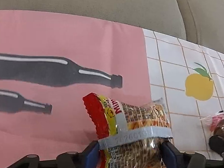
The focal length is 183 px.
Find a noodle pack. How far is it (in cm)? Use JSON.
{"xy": [132, 131], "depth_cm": 13.1}
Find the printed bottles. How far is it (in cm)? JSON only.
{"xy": [51, 73], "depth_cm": 19.4}
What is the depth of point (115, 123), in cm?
13.3
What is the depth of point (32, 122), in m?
0.160
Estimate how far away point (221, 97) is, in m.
0.270
